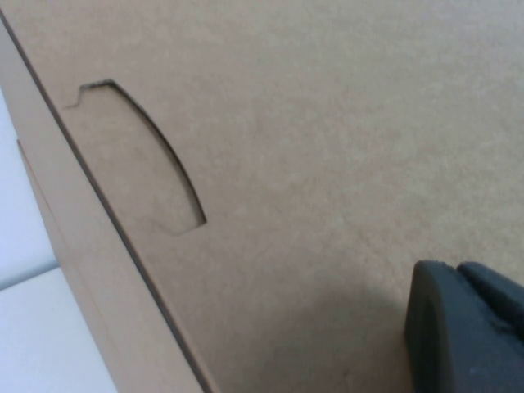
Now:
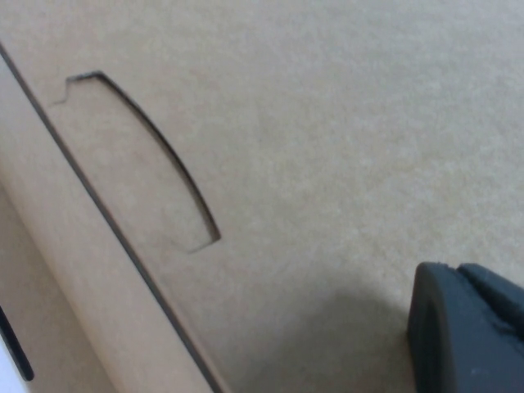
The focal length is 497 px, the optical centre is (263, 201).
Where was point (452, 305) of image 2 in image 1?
on the gripper
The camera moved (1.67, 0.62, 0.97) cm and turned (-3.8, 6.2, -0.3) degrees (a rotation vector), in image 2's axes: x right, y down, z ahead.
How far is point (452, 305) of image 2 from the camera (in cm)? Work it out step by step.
Same point in image 1: it moves with the camera, so can't triangulate
Depth ≈ 8.7 cm
